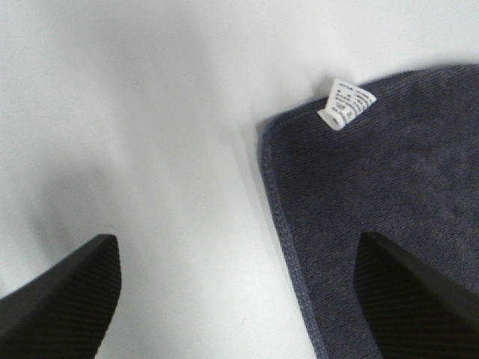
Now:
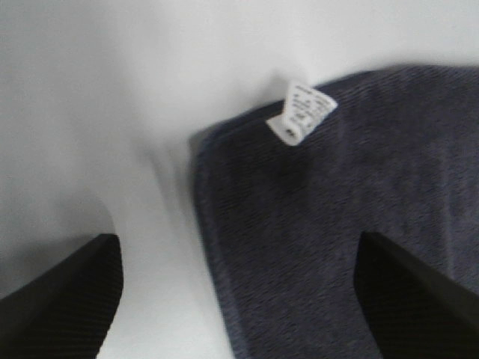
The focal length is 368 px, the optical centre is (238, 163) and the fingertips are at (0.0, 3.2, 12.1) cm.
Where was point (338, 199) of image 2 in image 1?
[386, 180]
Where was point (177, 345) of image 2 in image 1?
[252, 279]
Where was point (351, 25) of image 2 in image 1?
[394, 33]
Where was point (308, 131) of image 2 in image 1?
[349, 118]
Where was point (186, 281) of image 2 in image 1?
[258, 231]
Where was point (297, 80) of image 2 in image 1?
[341, 79]
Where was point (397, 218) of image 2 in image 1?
[447, 202]
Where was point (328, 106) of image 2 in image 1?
[367, 99]
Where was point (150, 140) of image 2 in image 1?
[228, 125]
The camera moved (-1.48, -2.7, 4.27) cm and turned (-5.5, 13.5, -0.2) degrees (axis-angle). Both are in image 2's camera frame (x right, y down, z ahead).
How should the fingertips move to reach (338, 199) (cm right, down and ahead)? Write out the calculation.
Match in image 1: (386, 180)
Lens distortion: small
With the camera's turn undone = (386, 180) rotated by (5.5, -13.5, 0.2) degrees = (292, 145)
Shift in y = 145 - 199 = -54 px
Pixels from centre = 145 - 163 = -18 px
Depth = (focal length · move down - pixels from centre · move ahead) / shift = (368 · (-2.7) - (-18) · 4.27) / (-54) = (-993.6 - (-76.86)) / (-54) = -916.74 / (-54) = 17.0 cm
Right of the camera = (x - centre x) · depth / focal length = (338 - 238) · 17.0 / 368 = 4.6 cm
Down from the camera = (y - centre y) · depth / focal length = (199 - 163) · 17.0 / 368 = 1.7 cm
Offset = (right, down, depth) - fingertips = (4.6, 1.7, 17.0) - (0.0, 3.2, 12.1) = (4.6, -1.5, 4.9) cm
Is that point where the fingertips would close? no
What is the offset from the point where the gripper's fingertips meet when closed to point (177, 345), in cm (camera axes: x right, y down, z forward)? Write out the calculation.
Match in image 1: (252, 279)
Lens distortion: small
With the camera's turn undone = (252, 279) rotated by (5.5, -13.5, 0.2) degrees = (165, 243)
Shift in y = 243 - 345 = -102 px
Pixels from centre = 243 - 163 = 80 px
Depth = (focal length · move down - pixels from centre · move ahead) / shift = (368 · (-2.7) - 80 · 4.27) / (-102) = (-993.6 - 341.6) / (-102) = -1335.2 / (-102) = 13.1 cm
Right of the camera = (x - centre x) · depth / focal length = (177 - 238) · 13.1 / 368 = -2.2 cm
Down from the camera = (y - centre y) · depth / focal length = (345 - 163) · 13.1 / 368 = 6.5 cm
Offset = (right, down, depth) - fingertips = (-2.2, 6.5, 13.1) - (0.0, 3.2, 12.1) = (-2.2, 3.3, 1.0) cm
Is that point where the fingertips would close? no
